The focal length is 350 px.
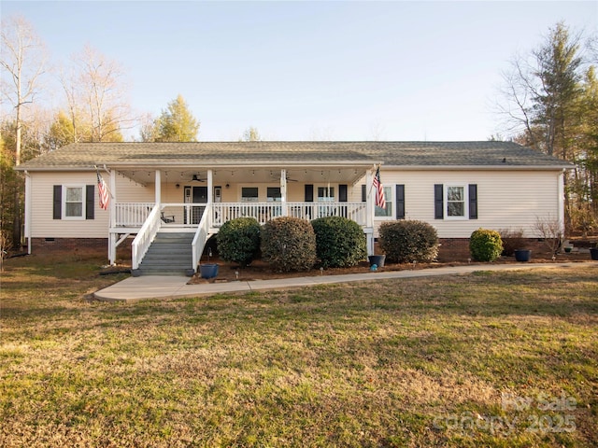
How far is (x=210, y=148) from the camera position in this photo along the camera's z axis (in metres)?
16.5

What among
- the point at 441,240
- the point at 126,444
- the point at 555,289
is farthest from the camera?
the point at 441,240

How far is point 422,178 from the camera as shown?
48.1 ft

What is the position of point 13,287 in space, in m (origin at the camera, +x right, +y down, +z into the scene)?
(-6.76, 1.49, 8.29)

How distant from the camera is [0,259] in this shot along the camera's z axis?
11.1 m

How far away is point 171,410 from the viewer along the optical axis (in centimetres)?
290

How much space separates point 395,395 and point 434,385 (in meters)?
0.46

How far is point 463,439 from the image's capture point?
2.54 metres

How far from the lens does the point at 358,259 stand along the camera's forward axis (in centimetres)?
1043

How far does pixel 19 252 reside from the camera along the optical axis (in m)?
15.1

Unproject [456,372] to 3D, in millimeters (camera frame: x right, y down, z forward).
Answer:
(1601, 1516, 3559)

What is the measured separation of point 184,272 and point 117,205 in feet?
14.5

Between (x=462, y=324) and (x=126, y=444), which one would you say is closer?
(x=126, y=444)

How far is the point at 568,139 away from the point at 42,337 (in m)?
27.5

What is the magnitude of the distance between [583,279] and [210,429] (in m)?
8.63

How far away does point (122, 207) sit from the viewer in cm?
1238

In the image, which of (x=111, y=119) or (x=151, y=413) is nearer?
(x=151, y=413)

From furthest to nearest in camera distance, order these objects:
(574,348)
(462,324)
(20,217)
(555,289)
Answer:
(20,217), (555,289), (462,324), (574,348)

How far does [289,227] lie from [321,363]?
594cm

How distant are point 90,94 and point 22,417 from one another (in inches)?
1168

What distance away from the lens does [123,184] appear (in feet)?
49.9

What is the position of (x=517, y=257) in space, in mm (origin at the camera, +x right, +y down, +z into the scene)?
(7084, 1077, 11359)

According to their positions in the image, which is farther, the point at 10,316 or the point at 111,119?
the point at 111,119
